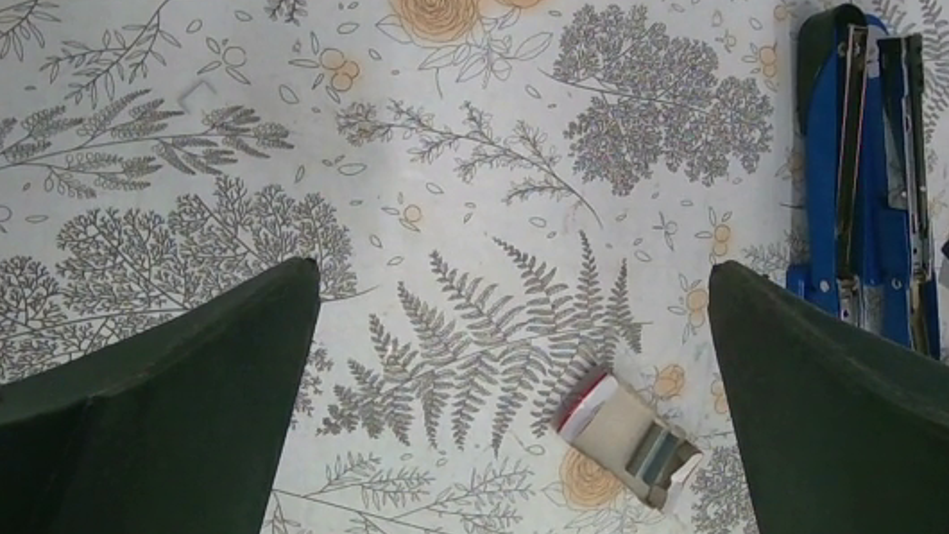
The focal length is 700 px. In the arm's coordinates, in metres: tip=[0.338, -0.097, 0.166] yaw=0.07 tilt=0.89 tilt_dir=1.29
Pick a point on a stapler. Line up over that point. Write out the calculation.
Stapler: at (867, 273)
Where the gripper would land: (371, 207)
Offset right in the picture ≈ 0.278 m
Offset up in the picture ≈ -0.047 m
Picture right, in the arm's axes = (cos(yaw), sin(yaw)) = (cos(0.07), sin(0.07)) = (0.998, 0.070)
Picture up, in the arm's axes = (-sin(yaw), cos(yaw)) = (-0.070, 0.998)
Move = offset right * picture right + offset up * picture up = 0.278 * (0.998, 0.070) + (-0.047) * (-0.070, 0.998) = (0.281, -0.027) m
Goal = tip + move = (0.338, -0.097) + (0.281, -0.027) = (0.619, -0.124) m
Length of the move = sqrt(0.281^2 + (-0.027)^2) = 0.282 m
Lined up to begin with (within 0.02 m)? 0.282 >= 0.02, so no
